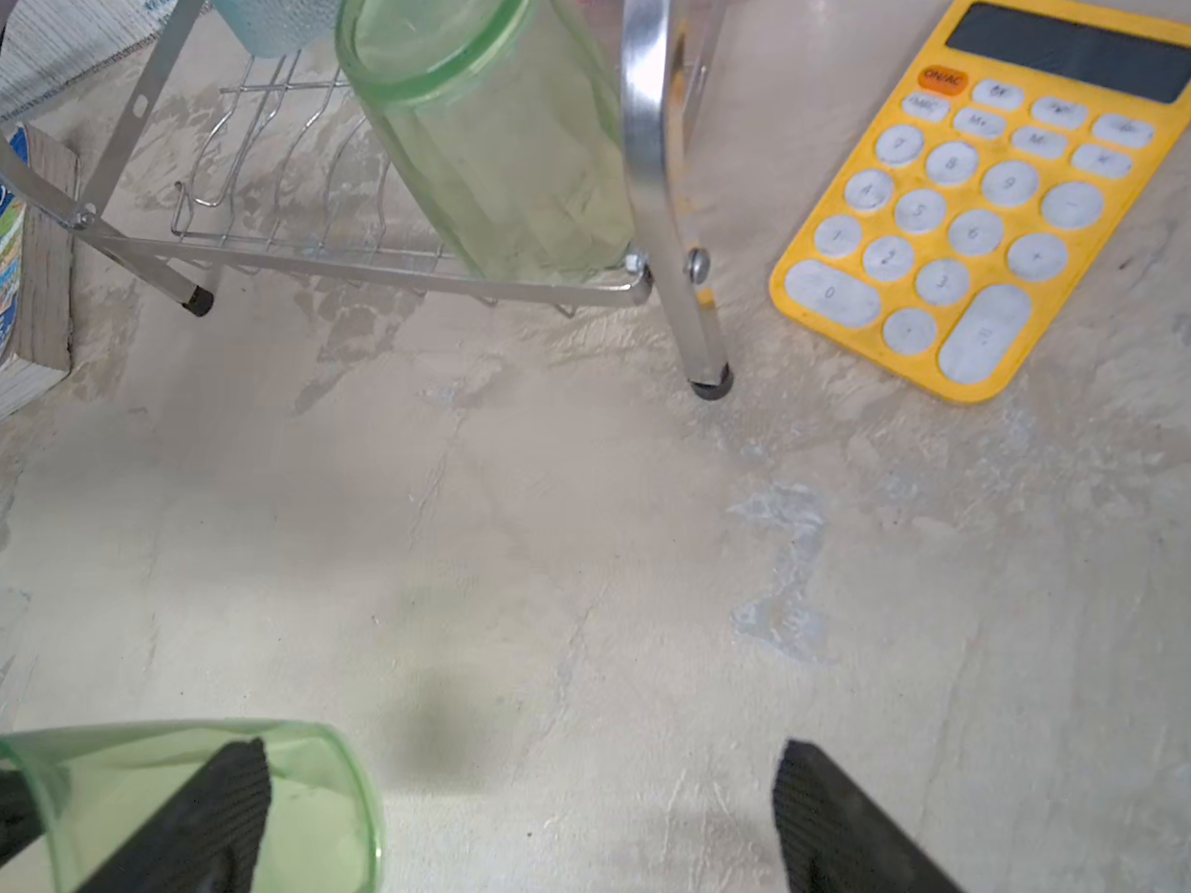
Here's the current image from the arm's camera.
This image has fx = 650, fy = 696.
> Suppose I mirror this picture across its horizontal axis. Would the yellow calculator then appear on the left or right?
right
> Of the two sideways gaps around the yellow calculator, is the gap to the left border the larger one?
yes
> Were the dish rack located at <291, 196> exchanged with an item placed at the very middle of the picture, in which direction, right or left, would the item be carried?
left
